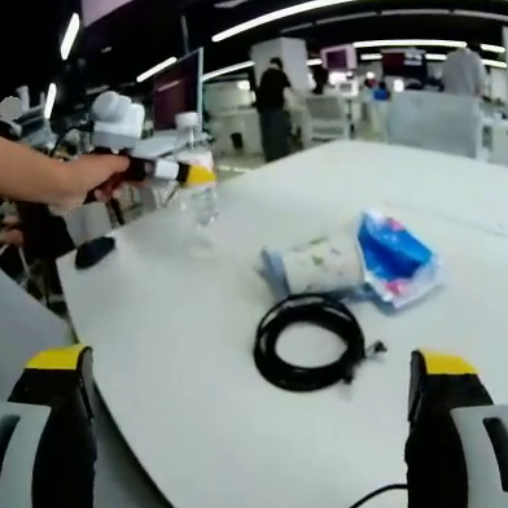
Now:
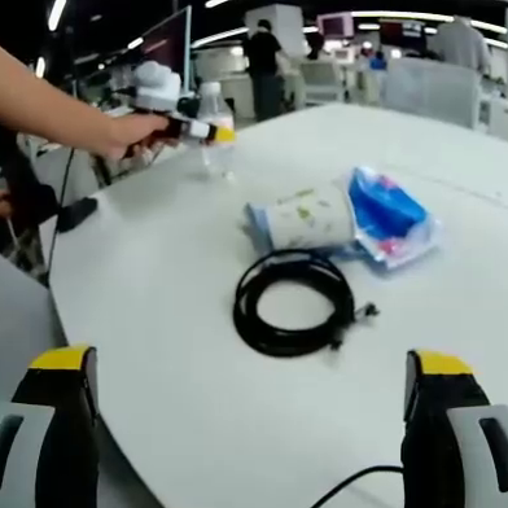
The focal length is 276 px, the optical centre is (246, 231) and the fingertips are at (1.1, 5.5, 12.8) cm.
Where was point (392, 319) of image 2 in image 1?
[399, 354]
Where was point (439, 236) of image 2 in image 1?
[445, 273]
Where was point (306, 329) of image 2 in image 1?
[321, 367]
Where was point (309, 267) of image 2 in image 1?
[322, 309]
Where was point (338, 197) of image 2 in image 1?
[348, 242]
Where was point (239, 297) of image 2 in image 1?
[259, 337]
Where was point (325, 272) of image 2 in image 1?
[338, 314]
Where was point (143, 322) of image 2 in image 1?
[166, 359]
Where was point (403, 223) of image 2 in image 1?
[409, 265]
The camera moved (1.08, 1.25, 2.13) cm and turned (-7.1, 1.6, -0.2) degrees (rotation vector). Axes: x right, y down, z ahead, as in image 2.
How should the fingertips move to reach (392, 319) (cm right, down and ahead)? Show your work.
In image 1: (399, 354)
Lens distortion: too large to triangulate
Depth by eye ≈ 21.2 cm
Right of the camera ≈ 13.0 cm
Down from the camera ≈ 7.8 cm
Offset = (right, down, depth) − fingertips = (13.0, 7.8, 21.2) − (1.1, 5.5, 12.8) = (11.9, 2.3, 8.4) cm
If I closed now, would that point be between the fingertips? no
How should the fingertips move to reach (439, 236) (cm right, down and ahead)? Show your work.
In image 1: (445, 273)
Lens distortion: too large to triangulate
Depth by eye ≈ 24.6 cm
Right of the camera ≈ 21.0 cm
Down from the camera ≈ 0.5 cm
Offset = (right, down, depth) − fingertips = (21.0, 0.5, 24.6) − (1.1, 5.5, 12.8) = (19.9, -5.0, 11.8) cm
If I closed now, would that point be between the fingertips? no
